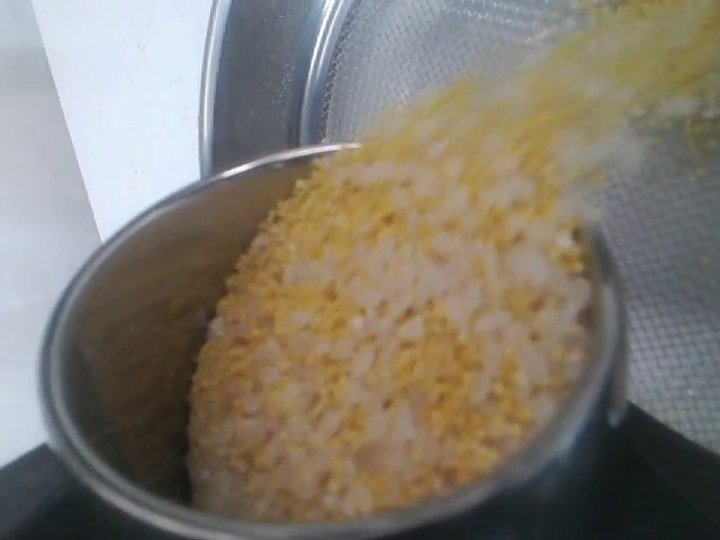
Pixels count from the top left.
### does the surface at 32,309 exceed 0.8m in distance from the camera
no

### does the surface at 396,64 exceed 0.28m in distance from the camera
no

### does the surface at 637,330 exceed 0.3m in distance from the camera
no

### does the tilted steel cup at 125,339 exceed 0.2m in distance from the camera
no

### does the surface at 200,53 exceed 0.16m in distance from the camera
yes

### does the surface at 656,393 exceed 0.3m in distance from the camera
no

